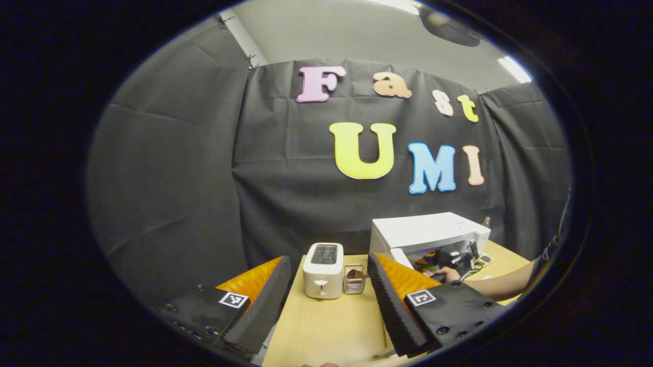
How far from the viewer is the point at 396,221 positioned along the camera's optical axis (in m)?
0.609

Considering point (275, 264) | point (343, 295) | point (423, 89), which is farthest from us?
point (423, 89)

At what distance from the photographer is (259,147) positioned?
74.4cm

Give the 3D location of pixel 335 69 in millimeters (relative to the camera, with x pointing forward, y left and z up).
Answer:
(775, -56, 842)

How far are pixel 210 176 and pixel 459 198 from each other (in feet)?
4.524

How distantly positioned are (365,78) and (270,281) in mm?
1121

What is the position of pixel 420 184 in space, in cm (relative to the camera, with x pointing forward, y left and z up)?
(81.2, -52.7, 1.3)

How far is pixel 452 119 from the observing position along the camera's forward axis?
0.763m

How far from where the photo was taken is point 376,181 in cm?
78.9

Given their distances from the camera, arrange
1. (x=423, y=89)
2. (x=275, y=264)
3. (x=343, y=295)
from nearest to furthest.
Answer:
1. (x=275, y=264)
2. (x=343, y=295)
3. (x=423, y=89)

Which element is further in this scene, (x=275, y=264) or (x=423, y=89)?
(x=423, y=89)

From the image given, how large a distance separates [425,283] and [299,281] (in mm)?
631

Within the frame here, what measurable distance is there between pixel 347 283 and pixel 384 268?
0.483 metres

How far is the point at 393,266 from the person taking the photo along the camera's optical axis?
0.372 feet

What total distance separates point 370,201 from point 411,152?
38.8 centimetres

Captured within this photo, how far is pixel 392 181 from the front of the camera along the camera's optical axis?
2.603 feet

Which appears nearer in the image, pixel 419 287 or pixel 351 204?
pixel 419 287

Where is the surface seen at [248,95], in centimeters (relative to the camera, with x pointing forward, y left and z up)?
(72.1, 45.1, 59.7)

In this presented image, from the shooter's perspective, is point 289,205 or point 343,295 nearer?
point 343,295

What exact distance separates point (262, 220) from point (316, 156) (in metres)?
0.458

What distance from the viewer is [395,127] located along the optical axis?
31.45 inches

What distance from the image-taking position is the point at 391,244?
41.8cm

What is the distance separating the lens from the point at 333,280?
42.3 cm
